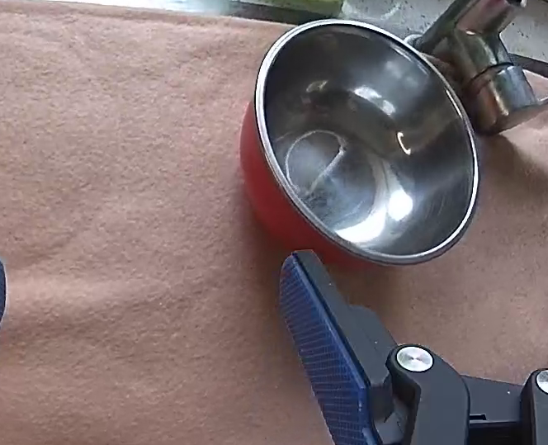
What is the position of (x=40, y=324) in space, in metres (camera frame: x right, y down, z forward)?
(-0.088, 0.043, 0.181)

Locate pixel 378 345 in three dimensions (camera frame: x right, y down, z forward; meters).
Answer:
(0.020, 0.023, 0.092)

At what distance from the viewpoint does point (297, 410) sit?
0.21 m

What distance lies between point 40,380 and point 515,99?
0.948ft

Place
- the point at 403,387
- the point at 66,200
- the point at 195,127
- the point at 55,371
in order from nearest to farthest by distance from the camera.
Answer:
1. the point at 403,387
2. the point at 55,371
3. the point at 66,200
4. the point at 195,127

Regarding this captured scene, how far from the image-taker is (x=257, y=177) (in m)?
0.20

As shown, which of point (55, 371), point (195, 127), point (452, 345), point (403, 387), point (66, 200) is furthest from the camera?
point (452, 345)

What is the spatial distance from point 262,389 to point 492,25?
0.25m

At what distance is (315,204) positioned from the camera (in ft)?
0.76

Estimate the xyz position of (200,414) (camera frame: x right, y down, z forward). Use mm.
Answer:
(-26, 80, 199)

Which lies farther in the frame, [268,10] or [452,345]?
[268,10]

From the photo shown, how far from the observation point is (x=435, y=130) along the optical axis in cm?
23.6

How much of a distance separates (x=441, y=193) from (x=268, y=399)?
11.7cm

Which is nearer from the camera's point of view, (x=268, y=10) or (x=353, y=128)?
(x=353, y=128)

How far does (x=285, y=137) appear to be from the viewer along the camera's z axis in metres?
0.23

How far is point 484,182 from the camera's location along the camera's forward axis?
0.30 metres

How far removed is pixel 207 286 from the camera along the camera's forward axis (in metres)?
0.21

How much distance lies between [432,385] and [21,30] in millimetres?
235

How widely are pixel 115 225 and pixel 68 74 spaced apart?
78 mm

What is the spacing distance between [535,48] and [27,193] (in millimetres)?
465

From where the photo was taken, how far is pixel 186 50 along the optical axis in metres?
0.24

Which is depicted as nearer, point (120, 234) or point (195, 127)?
point (120, 234)

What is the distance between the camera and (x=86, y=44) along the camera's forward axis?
0.23m
